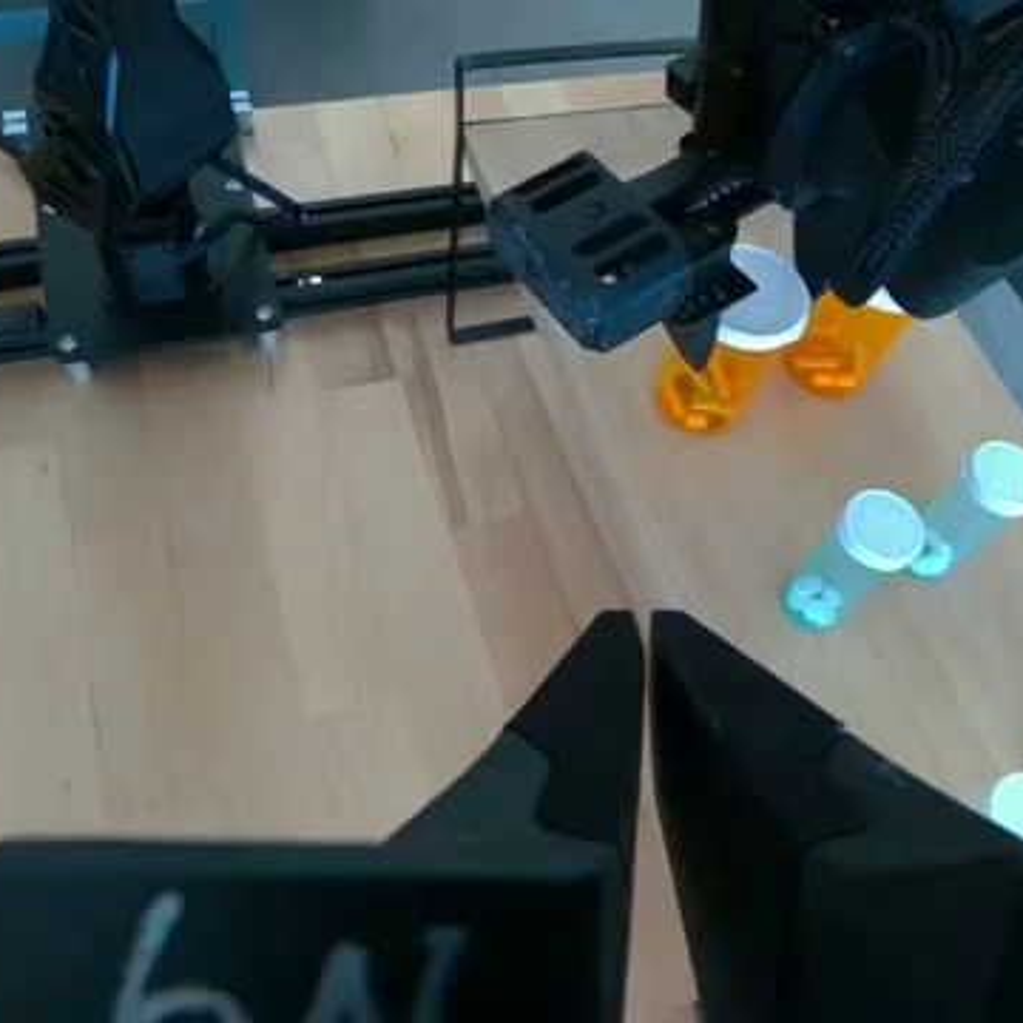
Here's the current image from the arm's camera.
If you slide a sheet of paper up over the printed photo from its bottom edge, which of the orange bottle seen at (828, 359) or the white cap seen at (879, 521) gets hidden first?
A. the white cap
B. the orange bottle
A. the white cap
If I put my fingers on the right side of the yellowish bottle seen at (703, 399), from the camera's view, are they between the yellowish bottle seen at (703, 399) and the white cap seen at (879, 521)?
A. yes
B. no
A. yes
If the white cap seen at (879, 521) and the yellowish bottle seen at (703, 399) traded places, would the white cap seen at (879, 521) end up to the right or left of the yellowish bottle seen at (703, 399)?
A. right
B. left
B. left
